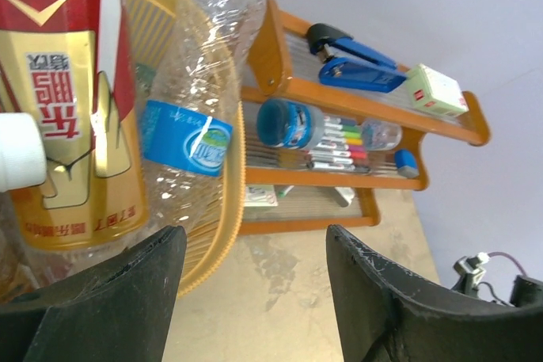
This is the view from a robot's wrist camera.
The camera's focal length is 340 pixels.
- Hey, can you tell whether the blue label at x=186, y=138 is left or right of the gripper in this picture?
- left
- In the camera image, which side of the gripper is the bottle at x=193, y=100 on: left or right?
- left
